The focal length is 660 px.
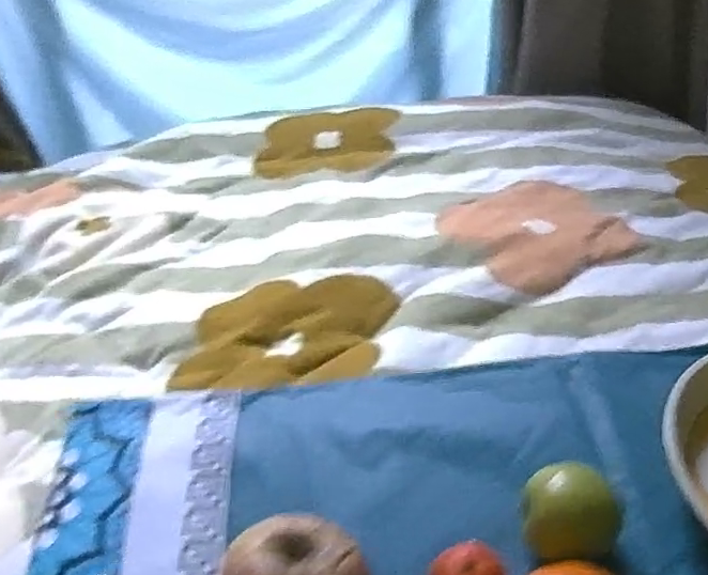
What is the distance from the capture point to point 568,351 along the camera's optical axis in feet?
2.408

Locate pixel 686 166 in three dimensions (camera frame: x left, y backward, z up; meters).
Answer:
(-0.586, -1.069, 0.238)

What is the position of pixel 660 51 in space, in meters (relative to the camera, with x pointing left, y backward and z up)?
(-0.702, -1.382, 0.590)

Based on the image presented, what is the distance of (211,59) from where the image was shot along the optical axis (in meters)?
1.507

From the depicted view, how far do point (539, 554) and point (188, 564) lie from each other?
0.193 meters

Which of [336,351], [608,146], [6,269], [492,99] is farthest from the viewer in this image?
[492,99]

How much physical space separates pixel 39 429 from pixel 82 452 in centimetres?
35.3

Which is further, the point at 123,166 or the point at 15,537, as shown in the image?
the point at 123,166

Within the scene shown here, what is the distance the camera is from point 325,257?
90.1 centimetres

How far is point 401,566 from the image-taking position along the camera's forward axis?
326 millimetres

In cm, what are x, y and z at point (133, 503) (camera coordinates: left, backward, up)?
(14.0, -37.6, -12.8)

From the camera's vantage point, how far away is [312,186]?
1090 millimetres

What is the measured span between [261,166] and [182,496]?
871 mm

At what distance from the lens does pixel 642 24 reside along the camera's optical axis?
1358 mm

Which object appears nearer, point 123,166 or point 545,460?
point 545,460

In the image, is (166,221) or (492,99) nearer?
(166,221)

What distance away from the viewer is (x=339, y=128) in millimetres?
1224

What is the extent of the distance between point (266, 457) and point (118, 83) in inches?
54.33

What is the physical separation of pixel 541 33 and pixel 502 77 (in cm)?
16.5

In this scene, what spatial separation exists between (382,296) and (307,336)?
108mm

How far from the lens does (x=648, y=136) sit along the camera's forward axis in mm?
1182

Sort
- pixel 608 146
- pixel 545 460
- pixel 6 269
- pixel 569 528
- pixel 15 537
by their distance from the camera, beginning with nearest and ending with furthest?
pixel 569 528 → pixel 545 460 → pixel 15 537 → pixel 6 269 → pixel 608 146

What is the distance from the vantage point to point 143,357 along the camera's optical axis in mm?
803
